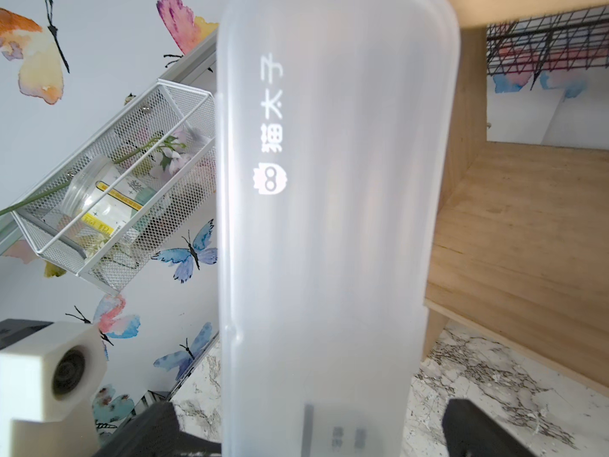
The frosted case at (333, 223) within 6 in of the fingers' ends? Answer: Yes.
